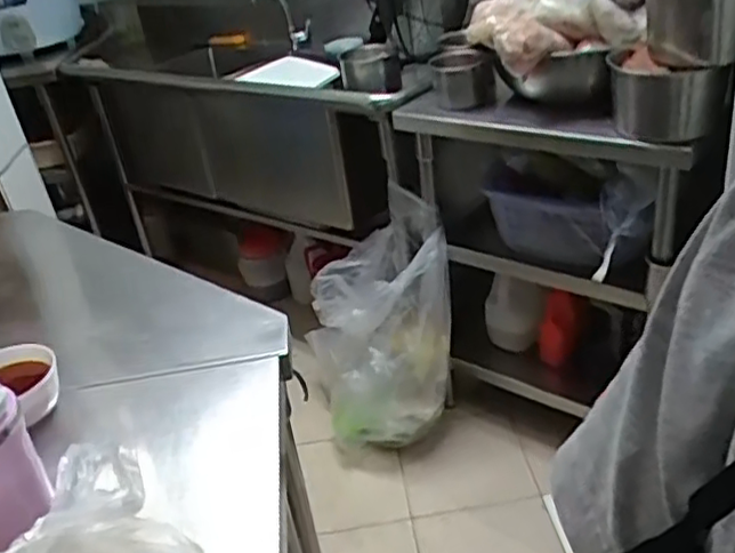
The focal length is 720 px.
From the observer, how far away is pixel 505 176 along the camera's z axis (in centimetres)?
151.1

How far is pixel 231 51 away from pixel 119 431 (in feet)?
4.046

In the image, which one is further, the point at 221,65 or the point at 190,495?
the point at 221,65

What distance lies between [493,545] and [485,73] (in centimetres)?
98.6

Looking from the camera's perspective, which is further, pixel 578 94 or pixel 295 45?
pixel 295 45

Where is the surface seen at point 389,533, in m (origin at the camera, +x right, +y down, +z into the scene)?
(0.048, 0.550, 1.549)

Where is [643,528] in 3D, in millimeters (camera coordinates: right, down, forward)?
(117, 107, 307)

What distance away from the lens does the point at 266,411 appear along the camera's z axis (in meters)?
0.835

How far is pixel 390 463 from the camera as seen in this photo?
166.4 centimetres

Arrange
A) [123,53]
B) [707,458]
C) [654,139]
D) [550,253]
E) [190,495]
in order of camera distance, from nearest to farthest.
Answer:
[707,458]
[190,495]
[654,139]
[550,253]
[123,53]

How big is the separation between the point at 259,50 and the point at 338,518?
120.4cm

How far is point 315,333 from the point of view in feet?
5.884

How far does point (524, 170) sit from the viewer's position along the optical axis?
1.514m

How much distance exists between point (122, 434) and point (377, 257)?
0.985m

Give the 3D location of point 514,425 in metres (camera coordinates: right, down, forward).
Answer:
(0.368, 0.374, 1.811)

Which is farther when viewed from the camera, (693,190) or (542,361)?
(542,361)

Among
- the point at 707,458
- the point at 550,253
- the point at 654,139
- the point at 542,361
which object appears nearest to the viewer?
the point at 707,458

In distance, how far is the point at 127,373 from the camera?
78.9cm

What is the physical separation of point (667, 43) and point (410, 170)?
0.596m

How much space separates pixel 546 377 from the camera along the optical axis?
1.613 m

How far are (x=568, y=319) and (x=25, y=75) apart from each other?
1369 millimetres

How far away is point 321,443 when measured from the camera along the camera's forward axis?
5.838 ft

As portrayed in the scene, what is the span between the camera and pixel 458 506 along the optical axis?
1611 millimetres
